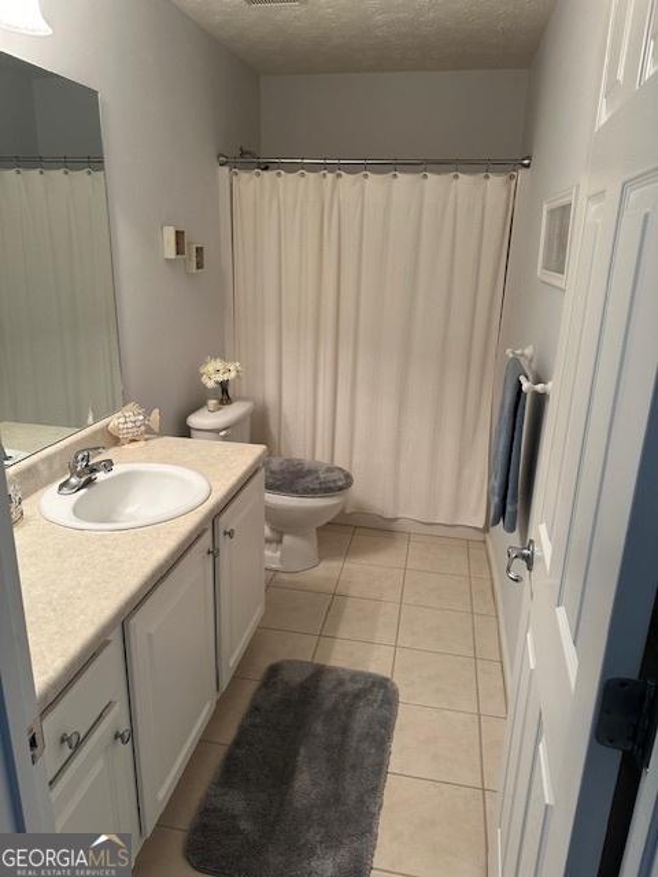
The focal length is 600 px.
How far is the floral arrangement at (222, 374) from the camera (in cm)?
280.7
